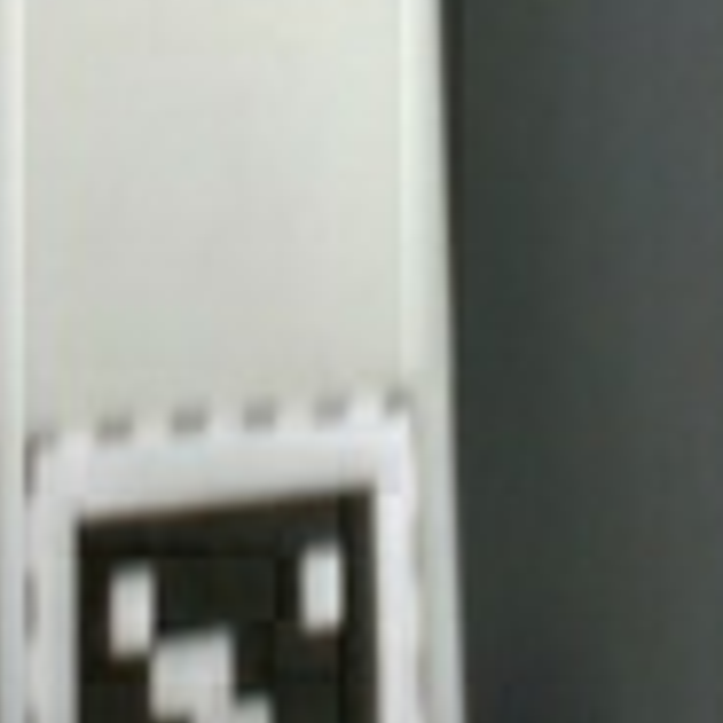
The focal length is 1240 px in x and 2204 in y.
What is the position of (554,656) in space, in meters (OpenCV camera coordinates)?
(0.018, 0.015, 0.116)

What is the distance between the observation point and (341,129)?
0.273ft

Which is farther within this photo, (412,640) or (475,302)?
(475,302)

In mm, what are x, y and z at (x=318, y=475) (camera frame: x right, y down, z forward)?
(-3, 4, 82)

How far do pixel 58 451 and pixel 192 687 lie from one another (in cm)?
1.2

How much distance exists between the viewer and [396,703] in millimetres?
83

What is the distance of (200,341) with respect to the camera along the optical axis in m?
0.081

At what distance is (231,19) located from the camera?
0.270 ft

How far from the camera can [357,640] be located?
0.082 metres

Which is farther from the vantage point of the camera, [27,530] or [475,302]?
[475,302]

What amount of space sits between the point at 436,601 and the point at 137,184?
0.082 feet

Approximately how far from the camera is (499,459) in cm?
11.6

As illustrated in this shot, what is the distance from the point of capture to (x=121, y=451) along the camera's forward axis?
8.0cm

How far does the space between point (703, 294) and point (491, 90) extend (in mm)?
23

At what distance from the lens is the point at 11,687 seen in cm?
7.9

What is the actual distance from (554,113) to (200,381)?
0.049 m

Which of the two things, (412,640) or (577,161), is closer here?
(412,640)

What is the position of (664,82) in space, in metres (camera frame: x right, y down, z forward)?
(0.029, -0.015, 0.120)

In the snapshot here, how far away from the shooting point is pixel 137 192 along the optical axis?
0.266 ft

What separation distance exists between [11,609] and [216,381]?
15mm
